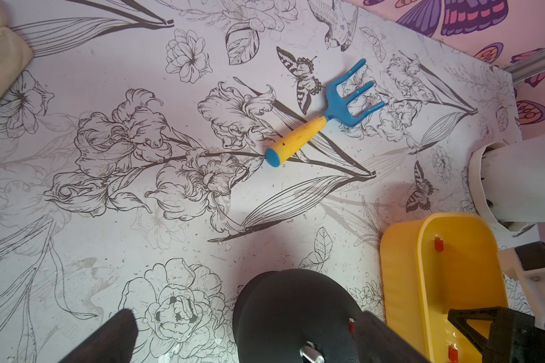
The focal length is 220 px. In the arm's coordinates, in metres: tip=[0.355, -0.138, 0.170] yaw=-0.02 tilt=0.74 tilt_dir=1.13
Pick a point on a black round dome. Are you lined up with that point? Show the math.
Black round dome: pixel (294, 312)
Spot straight below the gripper: (195, 275)
Gap right in the image ~ 0.061 m
Gap up in the image ~ -0.017 m
Image right, in the arm's axes = (cos(yaw), sin(yaw)) = (cos(-0.02), sin(-0.02)) = (1.000, -0.020)
Image up, in the arm's axes = (-sin(yaw), cos(yaw)) = (0.020, 1.000)
Move = gap right * image right + gap up * image up = 0.061 * (1.000, -0.020) + (-0.017) * (0.020, 1.000) = (0.061, -0.018) m
New position = tip + move = (0.355, -0.138) + (0.061, -0.018) = (0.416, -0.156) m
Length of the move = sqrt(0.061**2 + (-0.018)**2) = 0.064 m
Lined up (within 0.02 m)? 0.064 >= 0.02, so no
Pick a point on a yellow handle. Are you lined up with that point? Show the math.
Yellow handle: pixel (287, 146)
Spot straight below the gripper: (195, 275)
Gap right in the image ~ 0.101 m
Gap up in the image ~ 0.141 m
Image right, in the arm's axes = (cos(yaw), sin(yaw)) = (cos(-0.02), sin(-0.02)) = (1.000, -0.020)
Image up, in the arm's axes = (-sin(yaw), cos(yaw)) = (0.020, 1.000)
Move = gap right * image right + gap up * image up = 0.101 * (1.000, -0.020) + 0.141 * (0.020, 1.000) = (0.104, 0.139) m
New position = tip + move = (0.355, -0.138) + (0.104, 0.139) = (0.459, 0.001) m
Length of the move = sqrt(0.104**2 + 0.139**2) = 0.174 m
Lined up (within 0.02 m)? 0.174 >= 0.02, so no
